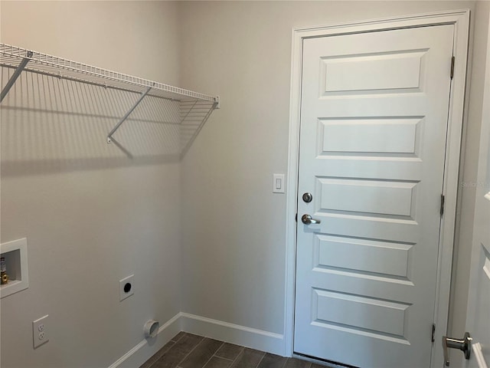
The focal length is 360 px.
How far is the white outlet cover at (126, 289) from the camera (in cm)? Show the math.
Edge pixels: (133, 274), (120, 301)
Physical span ≈ 17.4 cm
Span in the image = √((133 − 120)² + (301 − 274)²) = 30 px
Distance from the camera = focal length × physical span ÷ span in the image = 360 × 17.4 ÷ 30 = 208.8 cm
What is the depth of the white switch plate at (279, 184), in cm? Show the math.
Edge pixels: (278, 173), (278, 193)
Physical span ≈ 12.6 cm
Span in the image = 193 − 173 = 20 px
Distance from the camera = focal length × physical span ÷ span in the image = 360 × 12.6 ÷ 20 = 226.8 cm
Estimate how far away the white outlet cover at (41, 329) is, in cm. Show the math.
Edge pixels: (48, 315), (34, 348)
Physical span ≈ 16.5 cm
Span in the image = √((48 − 34)² + (348 − 315)²) = 36 px
Distance from the camera = focal length × physical span ÷ span in the image = 360 × 16.5 ÷ 36 = 165.0 cm
